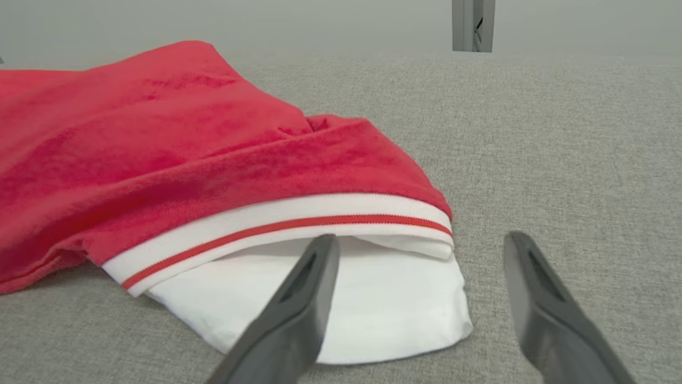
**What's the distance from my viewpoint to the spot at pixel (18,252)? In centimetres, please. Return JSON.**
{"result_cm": 20.0}

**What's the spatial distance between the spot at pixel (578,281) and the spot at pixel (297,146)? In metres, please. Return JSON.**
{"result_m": 0.131}

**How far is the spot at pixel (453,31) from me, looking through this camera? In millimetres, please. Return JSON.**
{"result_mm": 648}

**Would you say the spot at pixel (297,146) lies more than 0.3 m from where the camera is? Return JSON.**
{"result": false}

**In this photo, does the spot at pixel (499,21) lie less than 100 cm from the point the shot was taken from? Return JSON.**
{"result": true}

